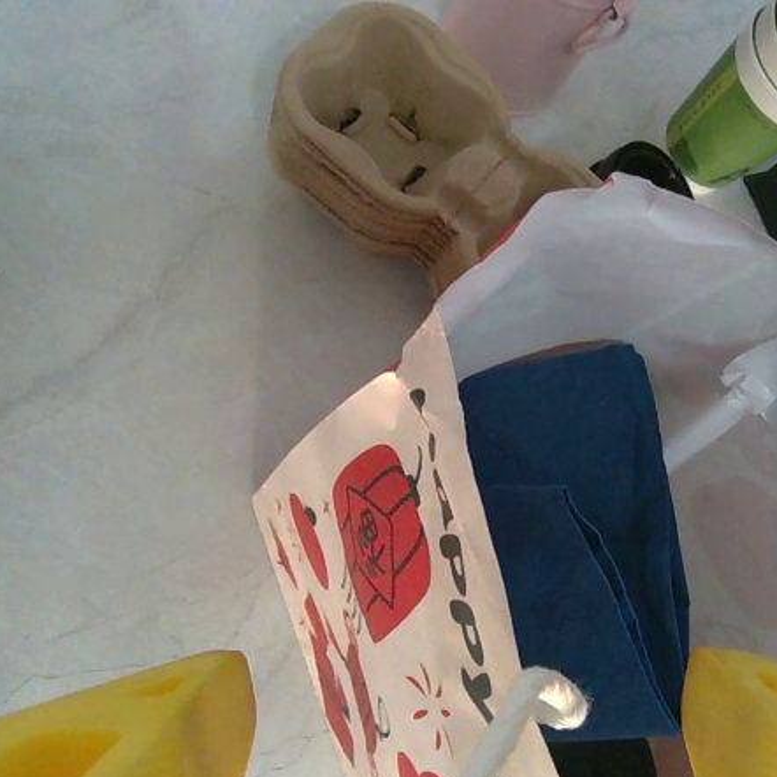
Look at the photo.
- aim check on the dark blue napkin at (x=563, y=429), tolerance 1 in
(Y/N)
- N
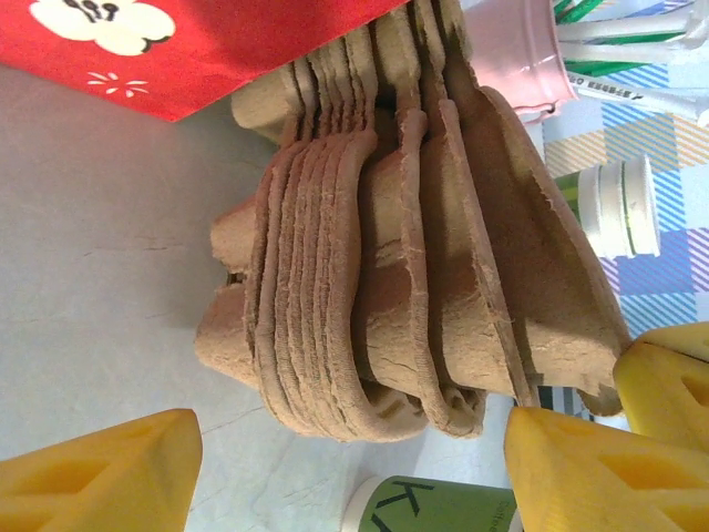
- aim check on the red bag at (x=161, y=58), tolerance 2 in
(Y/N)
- N
